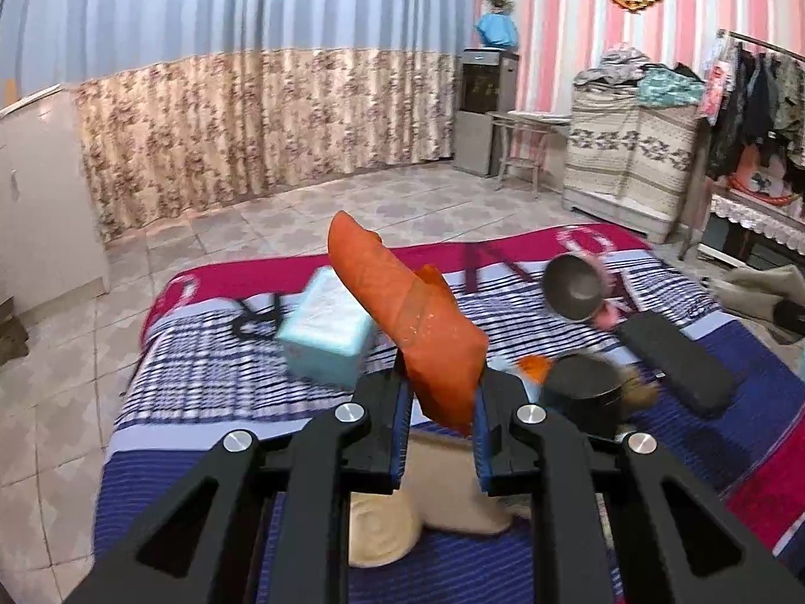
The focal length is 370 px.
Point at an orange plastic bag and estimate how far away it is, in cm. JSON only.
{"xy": [444, 349], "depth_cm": 9.7}
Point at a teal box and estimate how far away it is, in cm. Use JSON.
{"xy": [329, 333], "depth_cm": 28.5}
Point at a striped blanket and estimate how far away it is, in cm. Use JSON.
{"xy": [174, 421], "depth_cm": 21.7}
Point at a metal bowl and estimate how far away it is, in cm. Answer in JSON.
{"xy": [575, 288], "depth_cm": 38.1}
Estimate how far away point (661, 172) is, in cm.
172.3
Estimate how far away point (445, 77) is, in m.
2.728
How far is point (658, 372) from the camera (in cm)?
30.4
